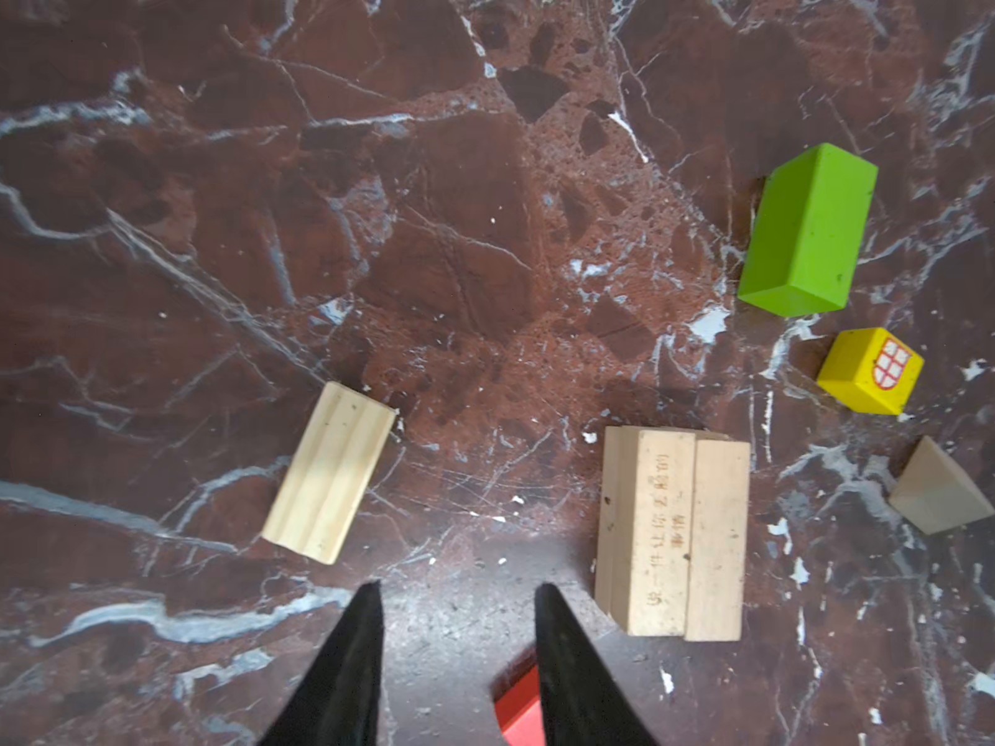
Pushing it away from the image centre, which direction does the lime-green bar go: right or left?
right

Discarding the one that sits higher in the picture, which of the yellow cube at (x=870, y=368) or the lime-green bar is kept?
the yellow cube

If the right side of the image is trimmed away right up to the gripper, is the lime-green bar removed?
yes

